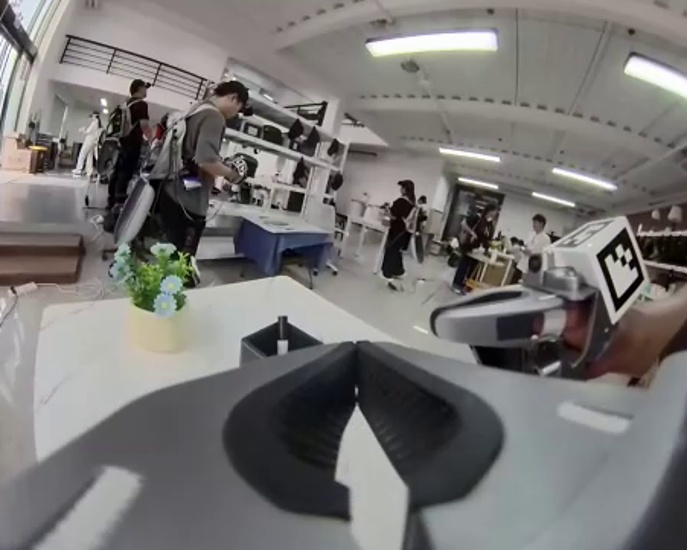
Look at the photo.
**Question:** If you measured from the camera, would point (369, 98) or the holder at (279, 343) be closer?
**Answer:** The holder at (279, 343).

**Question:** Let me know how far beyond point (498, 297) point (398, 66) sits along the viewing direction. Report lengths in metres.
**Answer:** Roughly 1.96 m.

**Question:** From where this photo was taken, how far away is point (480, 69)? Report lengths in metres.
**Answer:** Roughly 1.71 m.

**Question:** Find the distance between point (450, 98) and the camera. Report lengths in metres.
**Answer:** Roughly 2.56 m.

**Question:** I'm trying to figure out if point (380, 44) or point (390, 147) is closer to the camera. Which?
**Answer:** Point (380, 44).

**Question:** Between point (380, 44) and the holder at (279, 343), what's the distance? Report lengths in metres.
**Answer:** Roughly 2.50 m.

